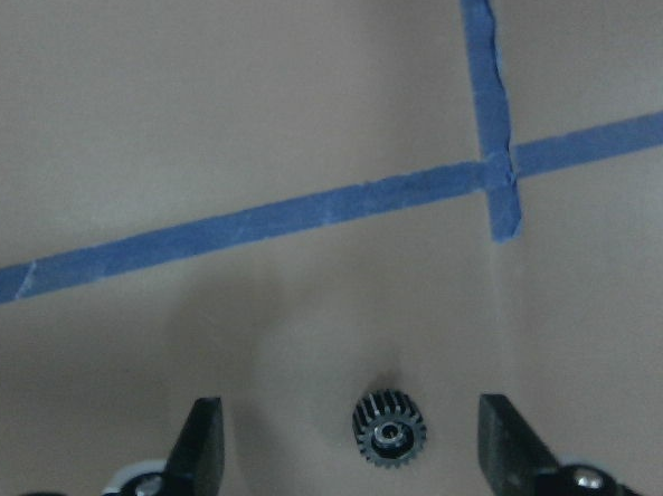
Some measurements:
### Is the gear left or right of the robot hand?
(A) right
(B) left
A

